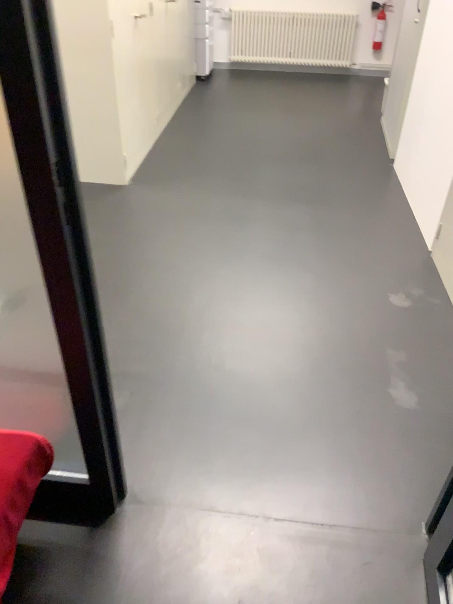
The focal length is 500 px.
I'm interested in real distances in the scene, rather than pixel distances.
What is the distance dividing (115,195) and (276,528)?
7.99 ft

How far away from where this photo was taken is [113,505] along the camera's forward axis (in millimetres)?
1497

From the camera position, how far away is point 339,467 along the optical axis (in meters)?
1.64

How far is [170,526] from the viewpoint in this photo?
1.46 m

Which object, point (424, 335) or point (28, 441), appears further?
point (424, 335)

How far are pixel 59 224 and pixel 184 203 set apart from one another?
2.29 meters

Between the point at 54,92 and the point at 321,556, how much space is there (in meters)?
1.33

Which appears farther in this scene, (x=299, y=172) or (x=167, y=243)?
(x=299, y=172)

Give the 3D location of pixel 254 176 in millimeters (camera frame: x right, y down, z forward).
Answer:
(209, -844, 3594)

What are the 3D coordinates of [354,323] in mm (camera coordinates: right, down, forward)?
(578, 125, 2271)

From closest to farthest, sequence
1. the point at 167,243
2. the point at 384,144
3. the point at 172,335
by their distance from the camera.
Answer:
the point at 172,335 < the point at 167,243 < the point at 384,144

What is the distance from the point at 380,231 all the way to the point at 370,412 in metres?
1.45

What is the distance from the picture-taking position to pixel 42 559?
1382 mm

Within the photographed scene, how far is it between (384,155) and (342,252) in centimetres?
161

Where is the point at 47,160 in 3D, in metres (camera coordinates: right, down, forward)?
(-0.31, -0.24, 0.89)

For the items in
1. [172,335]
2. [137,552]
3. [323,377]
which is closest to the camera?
[137,552]

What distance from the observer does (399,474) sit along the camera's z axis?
1.62 meters

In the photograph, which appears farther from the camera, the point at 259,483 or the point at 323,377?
the point at 323,377

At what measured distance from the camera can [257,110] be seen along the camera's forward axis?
4934mm

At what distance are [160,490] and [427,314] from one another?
147cm

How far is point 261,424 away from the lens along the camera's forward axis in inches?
70.2

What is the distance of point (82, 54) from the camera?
301 cm

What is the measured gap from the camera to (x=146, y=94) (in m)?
4.01
